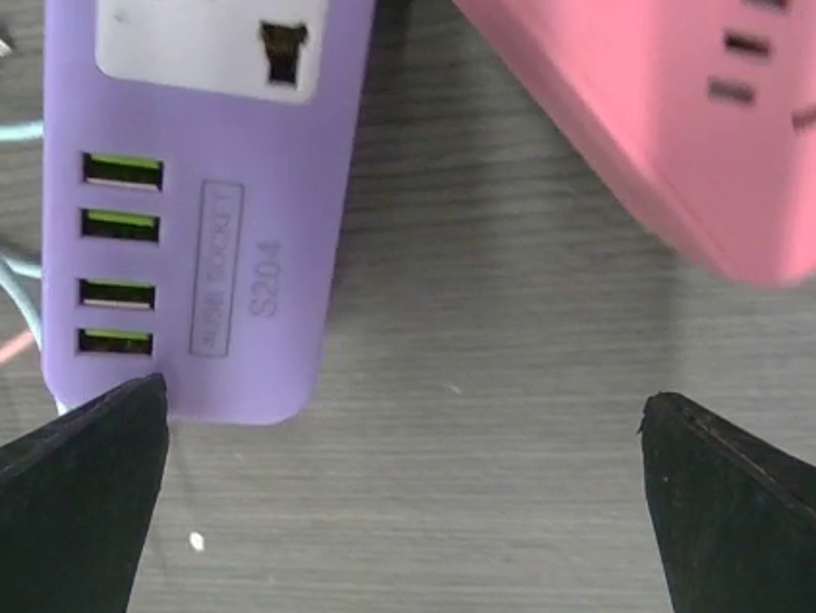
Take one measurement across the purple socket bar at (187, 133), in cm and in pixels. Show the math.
True size: about 4.8 cm
Edges: (47, 132), (355, 136)
Size in pixels = sqrt((355 - 47)^2 + (136 - 132)^2) = 308 px
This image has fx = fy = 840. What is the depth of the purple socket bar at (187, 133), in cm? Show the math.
Depth = focal length * true size / size in pixels = 840 * 4.8 / 308 = 13.1 cm
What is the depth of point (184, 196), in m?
0.134
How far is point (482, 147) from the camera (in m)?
0.165
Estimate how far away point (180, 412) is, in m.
0.151
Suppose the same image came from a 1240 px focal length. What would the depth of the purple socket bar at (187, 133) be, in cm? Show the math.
Depth = focal length * true size / size in pixels = 1240 * 4.8 / 308 = 19.3 cm
